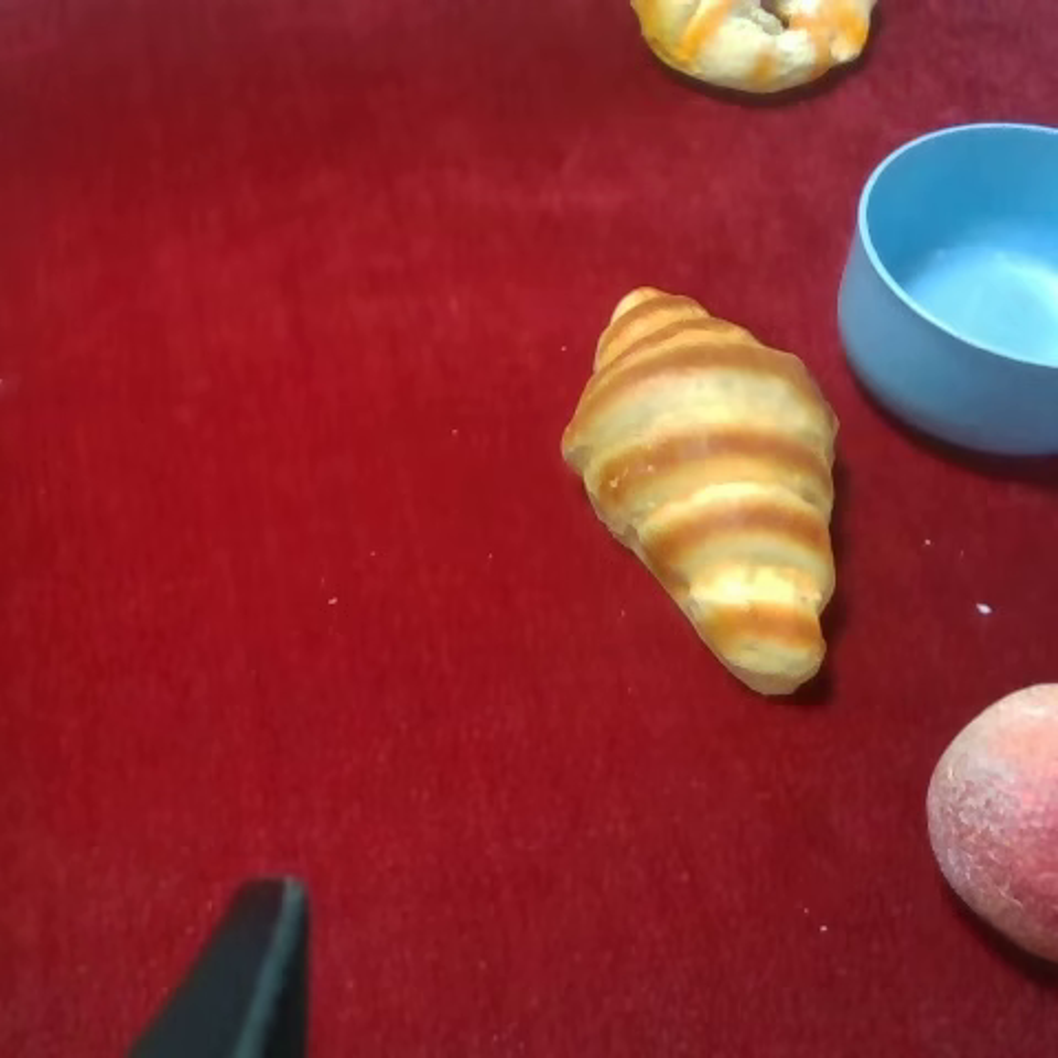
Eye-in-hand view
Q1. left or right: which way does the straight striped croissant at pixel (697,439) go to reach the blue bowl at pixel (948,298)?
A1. Right

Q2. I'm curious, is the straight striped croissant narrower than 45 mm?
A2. No

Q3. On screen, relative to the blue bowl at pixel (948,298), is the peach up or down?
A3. Down

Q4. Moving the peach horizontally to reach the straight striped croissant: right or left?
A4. Left

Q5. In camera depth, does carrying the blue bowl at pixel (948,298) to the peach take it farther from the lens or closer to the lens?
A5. Closer

